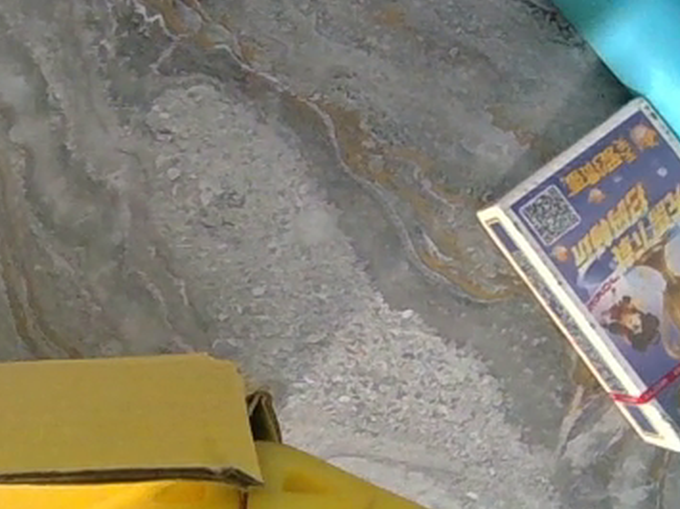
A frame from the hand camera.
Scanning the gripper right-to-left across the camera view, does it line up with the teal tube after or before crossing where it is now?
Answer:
before
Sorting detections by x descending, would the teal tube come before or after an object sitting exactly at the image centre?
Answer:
before
